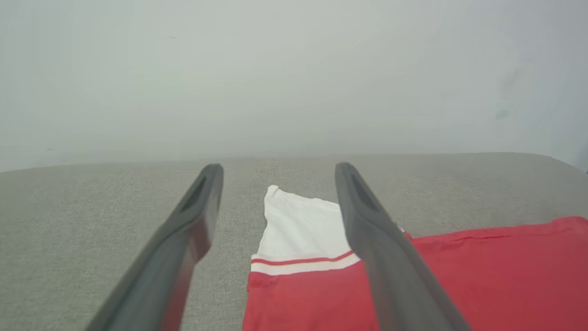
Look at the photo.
[request] Which is more close to camera, the spot at column 109, row 42 or the spot at column 209, row 176?
(a) the spot at column 209, row 176 (b) the spot at column 109, row 42
[reply] a
[request] Which is more close to camera, the spot at column 527, row 186 or the spot at column 134, row 69?
(a) the spot at column 527, row 186 (b) the spot at column 134, row 69
[reply] a
[request] Which is more close to camera, the spot at column 288, row 76 or the spot at column 246, row 0?
(a) the spot at column 288, row 76 (b) the spot at column 246, row 0
[reply] b
[request] please estimate depth for the spot at column 259, row 61
(a) 32 cm (b) 58 cm
[reply] b
[request] If you stretched a string from the spot at column 288, row 76 straight to the spot at column 134, row 69, how long would it be?
(a) 15 cm (b) 31 cm (c) 8 cm
[reply] b
[request] How far would I have to move to get from the spot at column 109, row 42 to the spot at column 209, row 176 in a straight line?
(a) 264 cm (b) 123 cm (c) 57 cm
[reply] c
[request] Length of the straight line joining the spot at column 259, row 61 and the spot at column 246, row 0?
(a) 28 cm (b) 18 cm (c) 44 cm (d) 11 cm
[reply] d
